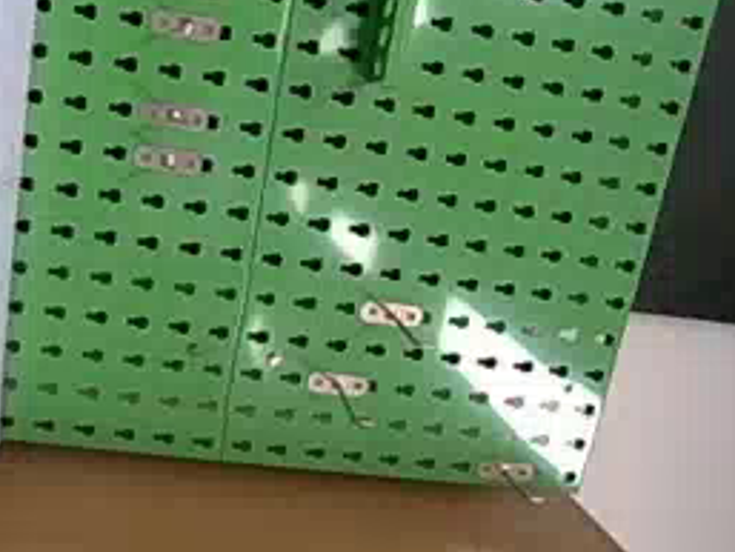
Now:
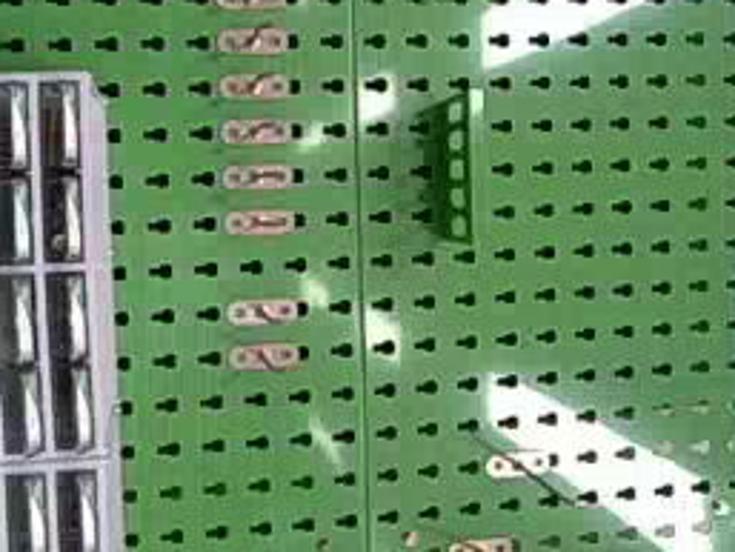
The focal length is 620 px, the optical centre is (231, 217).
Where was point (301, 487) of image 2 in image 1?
[182, 292]
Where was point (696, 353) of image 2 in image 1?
[589, 246]
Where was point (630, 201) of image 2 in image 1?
[563, 84]
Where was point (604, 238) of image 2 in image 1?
[528, 116]
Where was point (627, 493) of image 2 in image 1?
[488, 361]
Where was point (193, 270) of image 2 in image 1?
[112, 62]
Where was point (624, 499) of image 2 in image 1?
[484, 366]
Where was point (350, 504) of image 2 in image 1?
[225, 317]
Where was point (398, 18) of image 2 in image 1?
out of view
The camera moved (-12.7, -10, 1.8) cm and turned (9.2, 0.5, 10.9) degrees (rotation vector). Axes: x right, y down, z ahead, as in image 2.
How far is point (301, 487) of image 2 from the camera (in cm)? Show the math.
In image 1: (182, 292)
Lens distortion: small
With the camera's turn undone = (182, 292) rotated by (-9.2, -0.5, -10.9) degrees = (200, 404)
Disparity in x = 200 - 301 = -101 px
Pixels from centre = 200 - 231 = -31 px
Depth = (focal length × move right - pixels from centre × move ahead) / disparity = (620 × (-12.7) - (-31) × 1.8) / (-101) = (-7874 - (-55.8)) / (-101) = -7818.2 / (-101) = 77.4 cm
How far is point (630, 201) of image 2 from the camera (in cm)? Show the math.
In image 1: (563, 84)
Lens distortion: small
With the camera's turn undone = (563, 84) rotated by (-9.2, -0.5, -10.9) degrees = (526, 128)
Disparity in x = 526 - 630 = -104 px
Pixels from centre = 526 - 231 = 295 px
Depth = (focal length × move right - pixels from centre × move ahead) / disparity = (620 × (-12.7) - 295 × 1.8) / (-104) = (-7874 - 531) / (-104) = -8405 / (-104) = 80.8 cm
